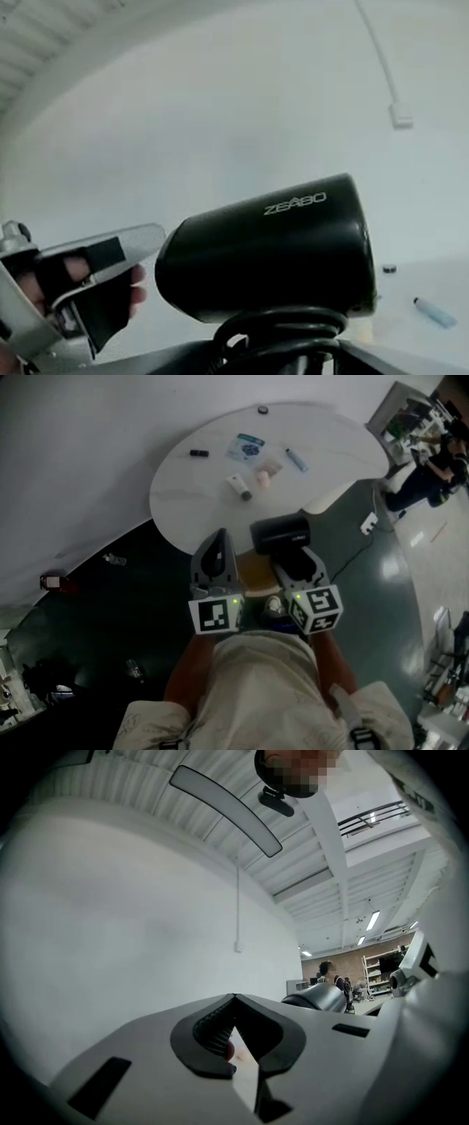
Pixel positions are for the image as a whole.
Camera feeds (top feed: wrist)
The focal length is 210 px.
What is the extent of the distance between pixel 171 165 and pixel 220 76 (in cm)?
41.8

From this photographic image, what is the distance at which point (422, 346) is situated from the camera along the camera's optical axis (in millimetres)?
195

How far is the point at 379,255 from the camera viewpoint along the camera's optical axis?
2.070 feet

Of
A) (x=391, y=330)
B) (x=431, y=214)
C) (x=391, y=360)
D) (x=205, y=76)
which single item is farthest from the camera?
(x=205, y=76)

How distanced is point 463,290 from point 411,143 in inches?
22.38

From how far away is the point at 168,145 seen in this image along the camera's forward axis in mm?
923

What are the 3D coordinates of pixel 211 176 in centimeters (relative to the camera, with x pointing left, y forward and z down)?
(9.0, 85.0, -4.4)

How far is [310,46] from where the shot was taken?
2.625 feet

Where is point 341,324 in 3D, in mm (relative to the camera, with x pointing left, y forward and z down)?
(-48, 75, 62)

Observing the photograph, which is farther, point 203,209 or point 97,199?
point 97,199

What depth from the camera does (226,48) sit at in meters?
0.90

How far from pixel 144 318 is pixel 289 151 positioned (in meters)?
0.99

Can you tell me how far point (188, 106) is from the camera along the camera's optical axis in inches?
36.07

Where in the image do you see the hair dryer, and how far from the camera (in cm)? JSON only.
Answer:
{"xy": [267, 251], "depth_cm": 9.0}

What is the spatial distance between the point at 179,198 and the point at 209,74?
0.54m

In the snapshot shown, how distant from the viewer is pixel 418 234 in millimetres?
593

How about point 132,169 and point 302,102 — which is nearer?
point 302,102

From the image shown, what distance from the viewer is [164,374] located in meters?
0.06
